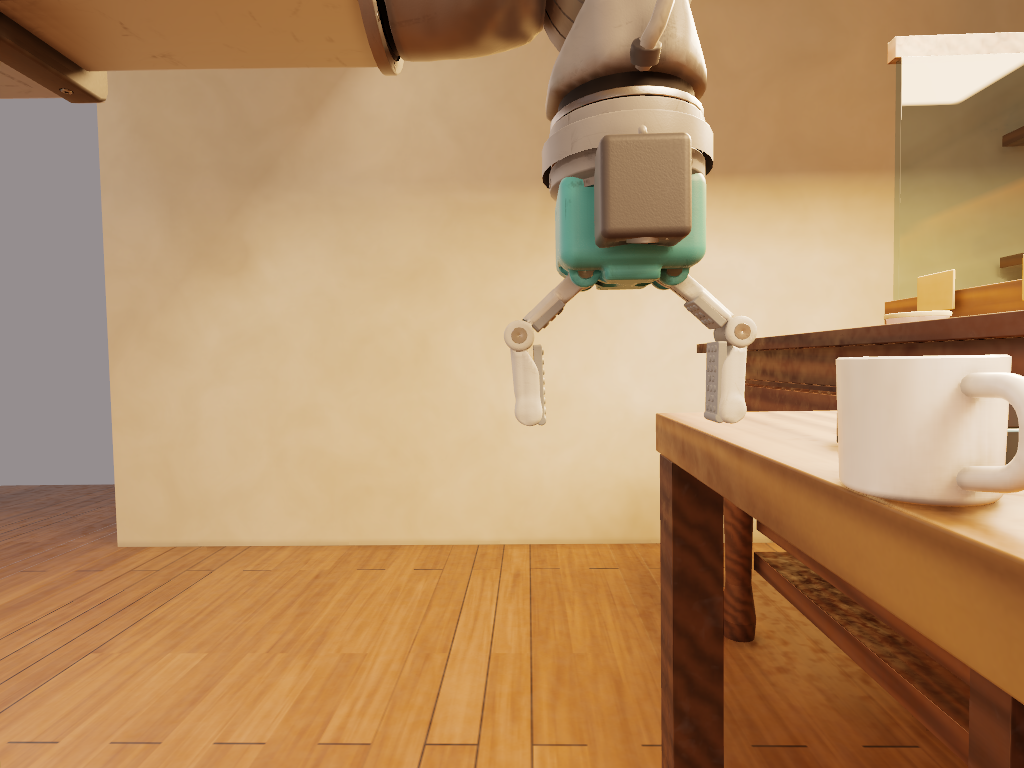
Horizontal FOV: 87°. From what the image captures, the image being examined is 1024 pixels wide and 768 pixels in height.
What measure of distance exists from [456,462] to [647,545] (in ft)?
3.397

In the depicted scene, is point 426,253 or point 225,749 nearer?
point 225,749

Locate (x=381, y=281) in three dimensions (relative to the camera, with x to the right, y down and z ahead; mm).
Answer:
(-650, -511, 2679)

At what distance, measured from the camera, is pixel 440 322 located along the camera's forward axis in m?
2.678

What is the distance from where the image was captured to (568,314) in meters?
2.657

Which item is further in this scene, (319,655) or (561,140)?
(319,655)

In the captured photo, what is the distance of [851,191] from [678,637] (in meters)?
2.725

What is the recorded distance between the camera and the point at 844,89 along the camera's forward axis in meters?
2.574

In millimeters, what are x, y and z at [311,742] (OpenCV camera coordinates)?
(-490, 876, 1313)

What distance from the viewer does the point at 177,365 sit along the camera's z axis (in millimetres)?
2727

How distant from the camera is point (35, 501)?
12.378ft

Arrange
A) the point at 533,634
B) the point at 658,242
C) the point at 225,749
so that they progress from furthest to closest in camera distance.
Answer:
the point at 533,634 > the point at 225,749 > the point at 658,242

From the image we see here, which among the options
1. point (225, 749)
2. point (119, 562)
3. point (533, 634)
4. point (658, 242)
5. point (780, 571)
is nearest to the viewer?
point (658, 242)

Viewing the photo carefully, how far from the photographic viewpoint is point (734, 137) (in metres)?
2.599

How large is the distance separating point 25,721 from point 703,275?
2897 mm

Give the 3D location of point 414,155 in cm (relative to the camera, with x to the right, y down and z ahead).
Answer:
(-48.0, -112.6, 264.8)

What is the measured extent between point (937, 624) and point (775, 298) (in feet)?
8.856

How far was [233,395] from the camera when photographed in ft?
8.939

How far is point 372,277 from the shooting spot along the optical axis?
105.48 inches

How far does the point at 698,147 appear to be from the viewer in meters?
0.200

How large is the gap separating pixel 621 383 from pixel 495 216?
3.389ft

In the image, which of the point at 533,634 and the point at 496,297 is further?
the point at 496,297

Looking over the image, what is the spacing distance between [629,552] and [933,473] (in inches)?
97.72
